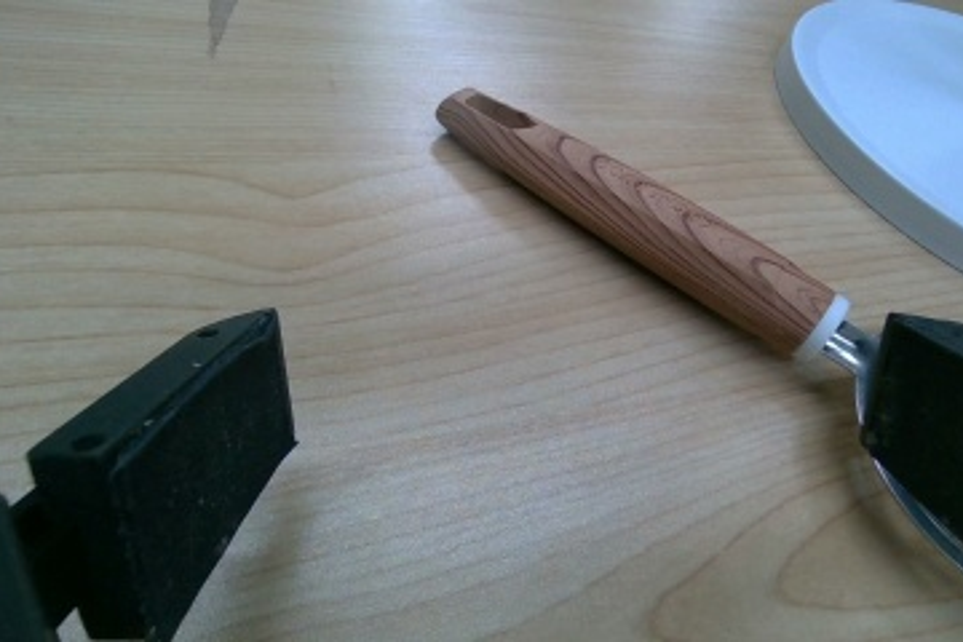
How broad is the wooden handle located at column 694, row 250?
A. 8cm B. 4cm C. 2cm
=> C
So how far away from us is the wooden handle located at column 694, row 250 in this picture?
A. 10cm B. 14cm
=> B
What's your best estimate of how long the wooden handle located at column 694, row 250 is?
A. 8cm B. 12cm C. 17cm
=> B
